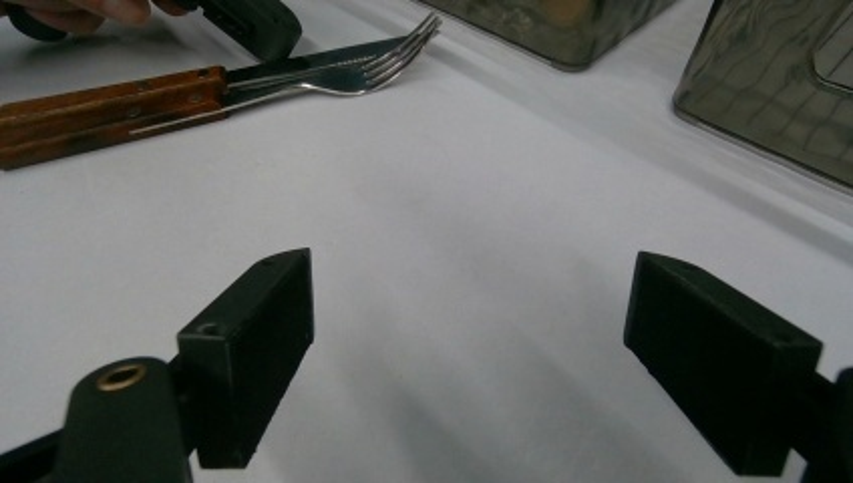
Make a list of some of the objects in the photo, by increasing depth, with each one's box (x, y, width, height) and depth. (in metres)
clear gray plastic container: [674, 0, 179, 191], 0.145 m
knife with wooden handle: [0, 36, 404, 135], 0.183 m
silver metal fork: [129, 14, 312, 123], 0.205 m

